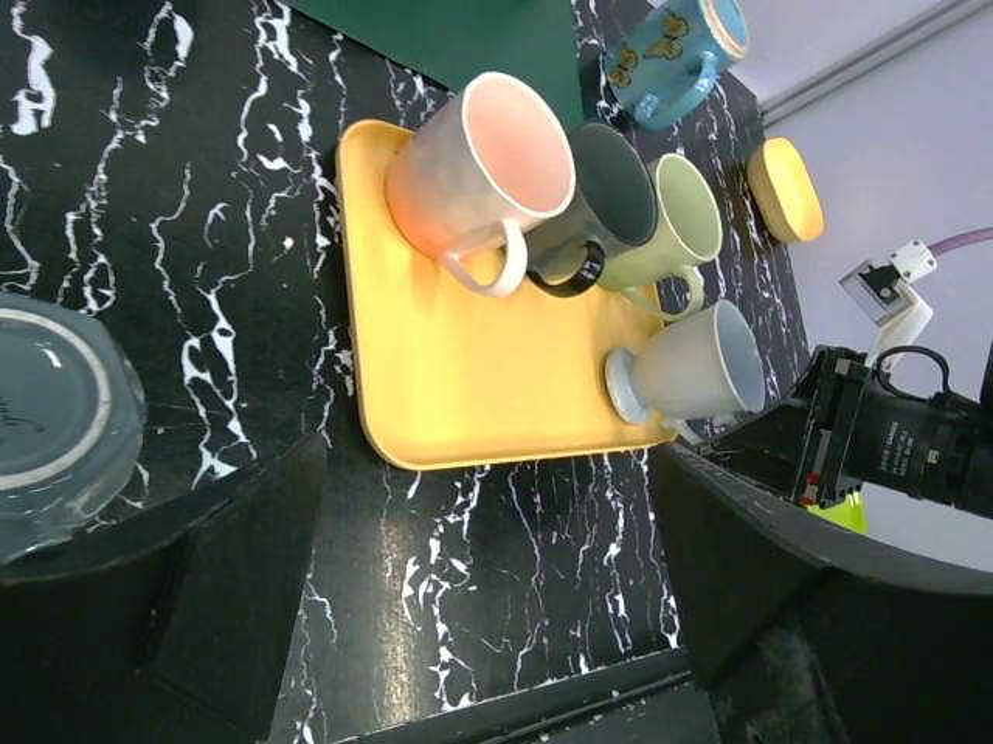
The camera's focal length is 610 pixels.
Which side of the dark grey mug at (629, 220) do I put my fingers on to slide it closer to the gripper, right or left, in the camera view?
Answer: right
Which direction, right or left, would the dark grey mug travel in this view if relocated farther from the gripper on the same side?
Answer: right
